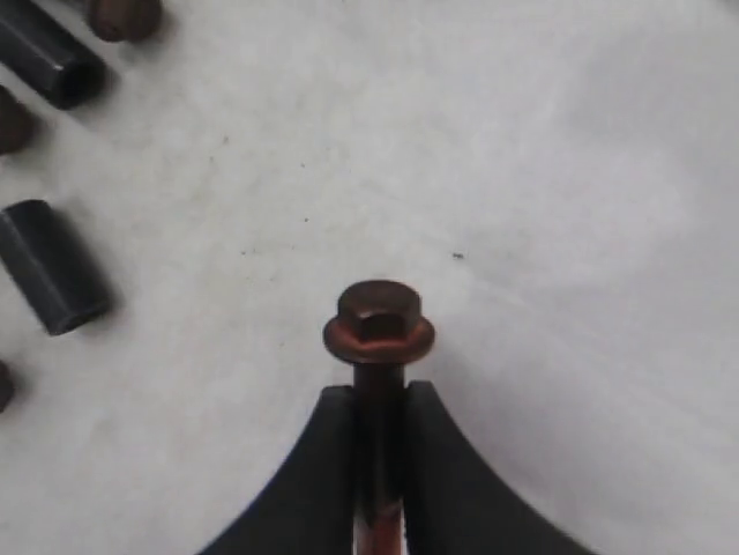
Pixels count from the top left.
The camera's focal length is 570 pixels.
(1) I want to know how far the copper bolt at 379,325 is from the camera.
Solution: 9.4 centimetres.
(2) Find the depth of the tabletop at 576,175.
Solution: 15.0 centimetres.
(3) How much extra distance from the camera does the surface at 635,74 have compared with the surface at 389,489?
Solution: 4.3 centimetres.
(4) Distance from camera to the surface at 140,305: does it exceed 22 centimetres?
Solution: Nope.
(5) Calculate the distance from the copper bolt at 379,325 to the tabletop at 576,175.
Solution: 8.4 centimetres.
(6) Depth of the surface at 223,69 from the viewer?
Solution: 15.2 centimetres.
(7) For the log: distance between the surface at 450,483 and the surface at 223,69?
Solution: 12.0 centimetres.
